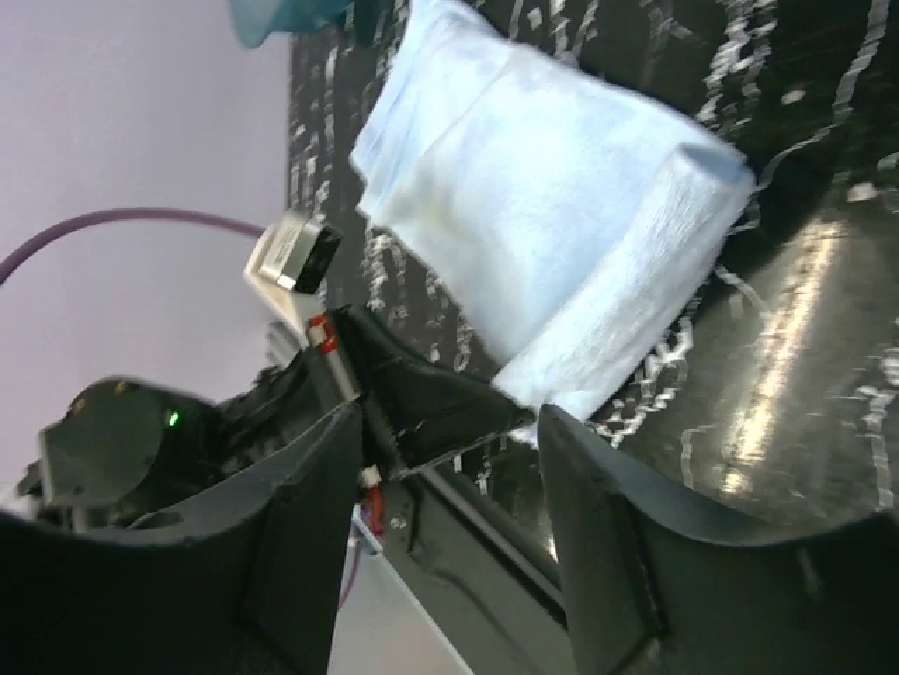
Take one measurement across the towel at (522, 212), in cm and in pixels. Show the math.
Real span ≈ 16.4 cm
Opposite edges: (469, 319), (591, 77)
Apparent span = sqrt((591 - 469)^2 + (319 - 77)^2) = 271 px
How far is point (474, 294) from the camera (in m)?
0.37
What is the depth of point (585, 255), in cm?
29.0
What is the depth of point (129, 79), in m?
0.58
